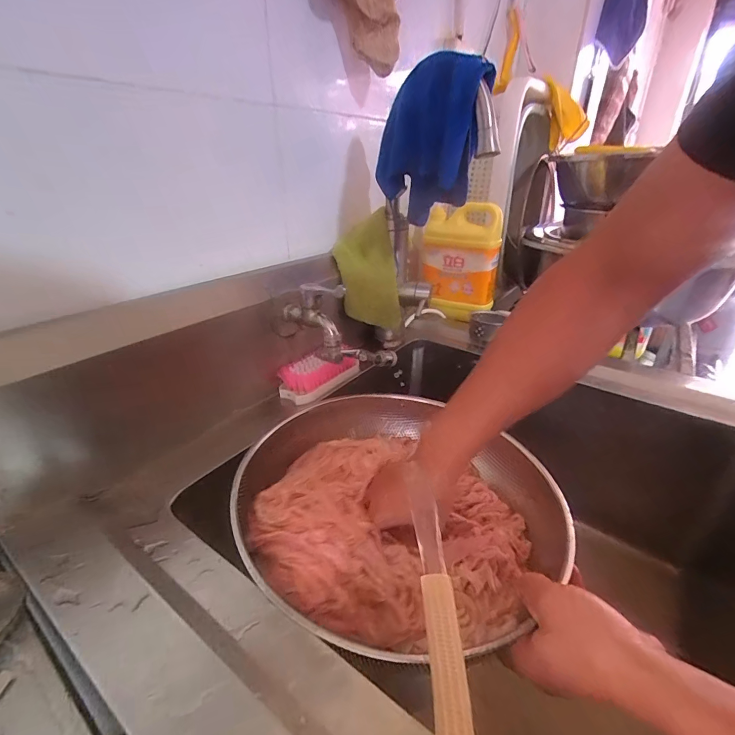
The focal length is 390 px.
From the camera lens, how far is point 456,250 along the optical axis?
29.05 inches

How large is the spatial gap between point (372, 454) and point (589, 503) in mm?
410

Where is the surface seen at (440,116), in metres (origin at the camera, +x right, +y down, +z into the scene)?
(0.086, -0.294, 0.453)

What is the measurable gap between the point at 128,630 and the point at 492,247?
0.725m

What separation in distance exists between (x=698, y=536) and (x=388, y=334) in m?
0.538

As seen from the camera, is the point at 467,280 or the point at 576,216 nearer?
the point at 467,280

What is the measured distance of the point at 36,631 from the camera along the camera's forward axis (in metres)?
0.282

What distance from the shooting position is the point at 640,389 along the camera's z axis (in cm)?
54.4

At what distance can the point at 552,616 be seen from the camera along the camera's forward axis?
0.273m

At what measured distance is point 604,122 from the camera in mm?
1570

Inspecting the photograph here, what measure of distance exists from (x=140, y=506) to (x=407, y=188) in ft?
1.668

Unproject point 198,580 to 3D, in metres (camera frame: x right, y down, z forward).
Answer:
(-0.131, 0.164, 0.300)

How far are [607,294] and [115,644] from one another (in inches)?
17.20

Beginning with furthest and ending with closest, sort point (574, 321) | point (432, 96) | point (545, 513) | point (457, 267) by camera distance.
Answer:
point (457, 267) → point (545, 513) → point (432, 96) → point (574, 321)

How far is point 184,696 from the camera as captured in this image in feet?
0.736

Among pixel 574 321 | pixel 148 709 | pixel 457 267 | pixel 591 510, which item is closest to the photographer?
pixel 148 709

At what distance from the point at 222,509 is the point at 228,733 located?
182mm

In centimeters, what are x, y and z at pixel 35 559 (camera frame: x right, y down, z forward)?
(-25.5, 14.8, 30.0)

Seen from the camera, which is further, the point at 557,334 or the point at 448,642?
the point at 557,334

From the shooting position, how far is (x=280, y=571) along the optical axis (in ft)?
1.116

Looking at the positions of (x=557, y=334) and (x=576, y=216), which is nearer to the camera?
(x=557, y=334)

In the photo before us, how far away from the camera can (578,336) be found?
33.4cm

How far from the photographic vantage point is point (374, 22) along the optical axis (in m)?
0.482
